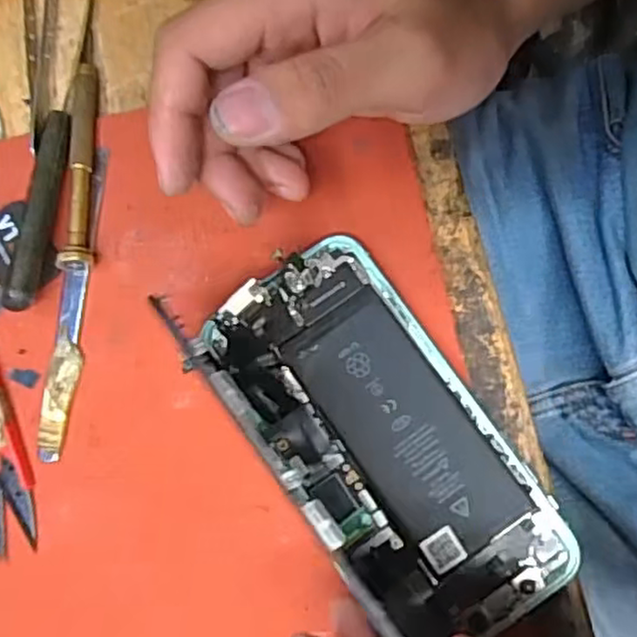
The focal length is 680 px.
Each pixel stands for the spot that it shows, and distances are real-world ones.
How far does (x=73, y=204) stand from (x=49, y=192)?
12 mm

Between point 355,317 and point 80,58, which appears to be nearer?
point 355,317

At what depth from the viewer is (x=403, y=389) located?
0.843 ft

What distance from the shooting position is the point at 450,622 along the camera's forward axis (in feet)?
0.800

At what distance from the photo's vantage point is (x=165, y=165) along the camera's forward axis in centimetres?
21.2

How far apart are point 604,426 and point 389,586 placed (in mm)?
221

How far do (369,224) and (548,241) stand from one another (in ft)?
0.659

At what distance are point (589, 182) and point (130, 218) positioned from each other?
28.3cm

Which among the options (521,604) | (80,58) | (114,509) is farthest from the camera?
(80,58)

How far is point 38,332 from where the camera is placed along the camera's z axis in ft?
0.919

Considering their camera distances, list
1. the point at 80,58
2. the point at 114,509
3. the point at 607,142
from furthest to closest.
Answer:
the point at 607,142 → the point at 80,58 → the point at 114,509

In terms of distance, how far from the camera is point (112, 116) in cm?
29.1

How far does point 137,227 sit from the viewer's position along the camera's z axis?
0.282 meters

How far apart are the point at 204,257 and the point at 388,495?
0.386 feet

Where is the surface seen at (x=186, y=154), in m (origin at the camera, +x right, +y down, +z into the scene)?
(-0.042, -0.052, 0.213)

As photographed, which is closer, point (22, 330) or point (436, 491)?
point (436, 491)

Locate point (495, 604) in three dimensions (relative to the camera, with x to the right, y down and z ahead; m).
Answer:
(0.062, 0.099, 0.244)

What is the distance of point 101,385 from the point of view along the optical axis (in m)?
0.273

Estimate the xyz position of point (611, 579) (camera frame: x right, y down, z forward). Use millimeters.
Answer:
(176, 157, 418)

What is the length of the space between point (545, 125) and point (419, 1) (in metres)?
0.260

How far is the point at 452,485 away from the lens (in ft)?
0.819

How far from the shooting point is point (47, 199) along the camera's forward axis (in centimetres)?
27.6

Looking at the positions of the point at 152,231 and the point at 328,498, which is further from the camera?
the point at 152,231
